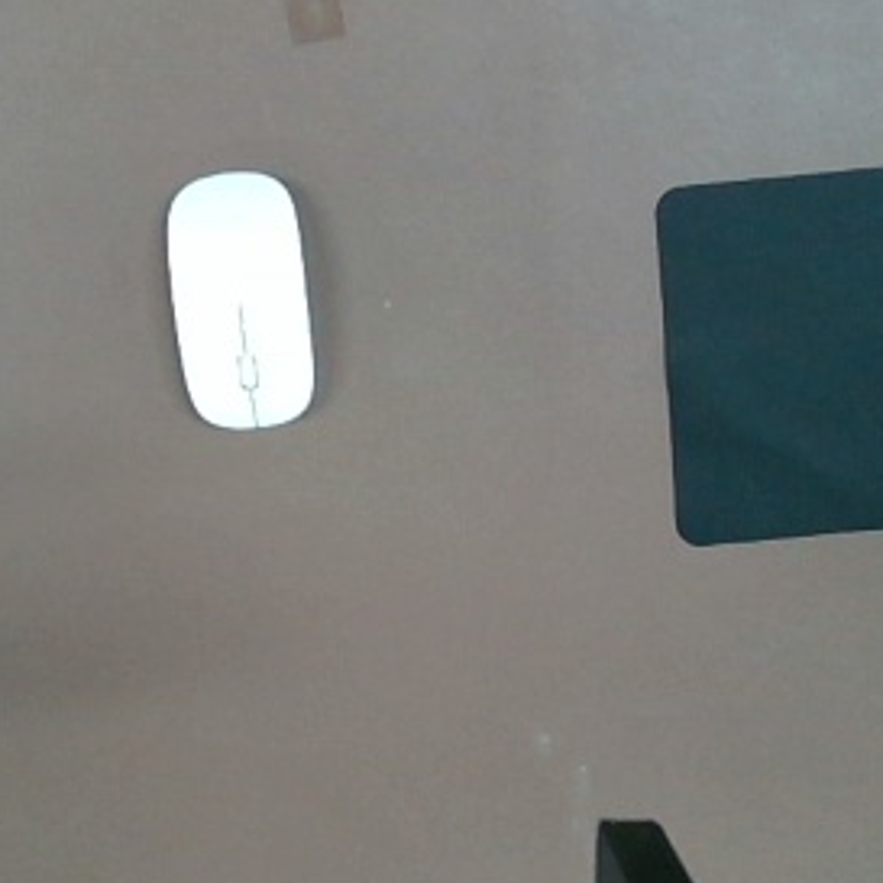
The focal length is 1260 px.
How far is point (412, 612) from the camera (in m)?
0.581
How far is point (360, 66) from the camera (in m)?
0.547
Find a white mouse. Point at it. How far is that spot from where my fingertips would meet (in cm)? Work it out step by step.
Where the fingertips would meet: pixel (232, 847), depth ≈ 16.4 cm
White mouse: pixel (231, 231), depth ≈ 54.5 cm
Ahead = object depth - fingertip depth = 54.5 - 16.4 = 38.1 cm
Right of the fingertips ≈ -2.4 cm
Down from the fingertips ≈ -12.4 cm
Straight-line distance = sqrt(ahead^2 + right^2 + down^2) = sqrt(38.1^2 + (-2.4)^2 + (-12.4)^2) = 40.1 cm
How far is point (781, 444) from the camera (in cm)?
56.6
